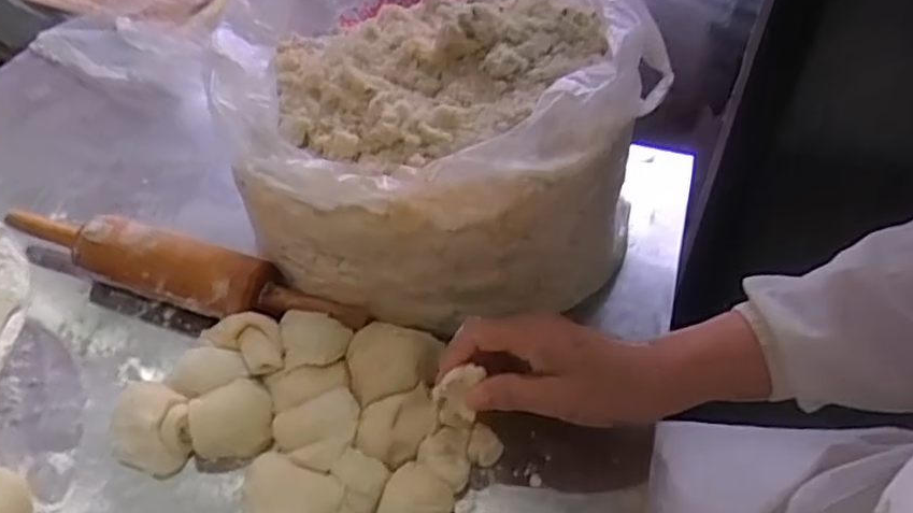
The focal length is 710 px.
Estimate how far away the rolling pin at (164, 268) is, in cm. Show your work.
Edges: (5, 218), (363, 326)
Real span ≈ 30.8 cm
Apparent span = √((363 - 5)² + (326 - 218)²) = 374 px
Depth = focal length · real span / apparent span = 710 · 30.8 / 374 = 58.5 cm
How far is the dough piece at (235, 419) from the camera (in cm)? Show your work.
Edges: (187, 419), (272, 419)
Real span ≈ 6.0 cm
Apparent span = 272 - 187 = 85 px
Depth = focal length · real span / apparent span = 710 · 6.0 / 85 = 50.1 cm
